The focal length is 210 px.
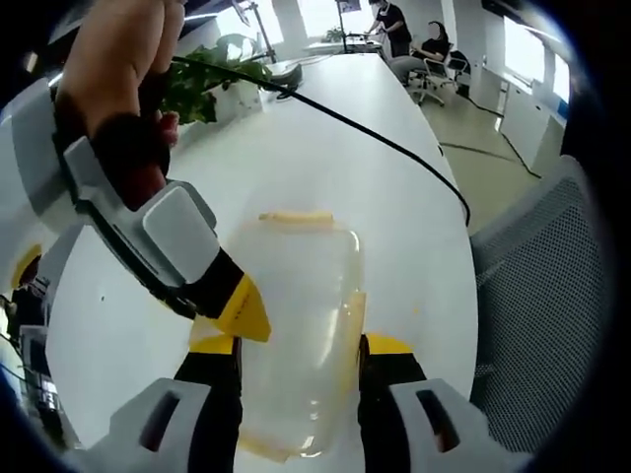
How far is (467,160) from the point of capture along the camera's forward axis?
1.358 m

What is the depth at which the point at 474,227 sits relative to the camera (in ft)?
3.439

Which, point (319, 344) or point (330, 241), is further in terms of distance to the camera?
point (330, 241)

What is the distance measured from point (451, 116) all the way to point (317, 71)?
2.090m

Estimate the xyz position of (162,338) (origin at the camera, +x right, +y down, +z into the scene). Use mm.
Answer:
(-196, 134, 205)

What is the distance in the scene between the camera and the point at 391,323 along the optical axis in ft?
0.579

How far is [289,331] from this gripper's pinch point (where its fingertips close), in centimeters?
7.7

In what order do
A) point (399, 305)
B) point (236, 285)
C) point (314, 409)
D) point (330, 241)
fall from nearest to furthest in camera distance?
point (236, 285) → point (314, 409) → point (399, 305) → point (330, 241)

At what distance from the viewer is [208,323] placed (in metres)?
0.207

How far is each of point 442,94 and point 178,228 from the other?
3758 millimetres

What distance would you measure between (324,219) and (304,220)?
0.026 m

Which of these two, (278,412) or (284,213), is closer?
(278,412)

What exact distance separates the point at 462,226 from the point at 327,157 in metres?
0.234

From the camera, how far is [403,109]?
1.300 feet

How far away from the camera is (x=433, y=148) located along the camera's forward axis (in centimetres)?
30.3

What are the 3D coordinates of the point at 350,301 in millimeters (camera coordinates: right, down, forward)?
(41, 62, 197)

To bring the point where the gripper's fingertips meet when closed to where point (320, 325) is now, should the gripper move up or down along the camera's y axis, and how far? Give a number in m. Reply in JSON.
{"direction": "down", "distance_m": 0.032}

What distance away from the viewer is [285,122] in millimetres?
438

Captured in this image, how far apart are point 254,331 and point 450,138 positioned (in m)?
2.269

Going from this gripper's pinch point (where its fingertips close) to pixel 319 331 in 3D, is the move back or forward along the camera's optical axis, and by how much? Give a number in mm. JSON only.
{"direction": "forward", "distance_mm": 60}

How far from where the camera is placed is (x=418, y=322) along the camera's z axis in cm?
17.0

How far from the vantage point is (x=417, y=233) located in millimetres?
222

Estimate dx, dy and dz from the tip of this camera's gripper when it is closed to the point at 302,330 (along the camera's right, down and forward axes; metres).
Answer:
(-0.004, 0.038, 0.062)

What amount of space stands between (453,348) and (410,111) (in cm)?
48.7

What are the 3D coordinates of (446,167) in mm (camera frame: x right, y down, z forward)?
(224, -116, 272)

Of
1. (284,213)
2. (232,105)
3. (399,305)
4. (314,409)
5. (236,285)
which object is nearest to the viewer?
(236,285)
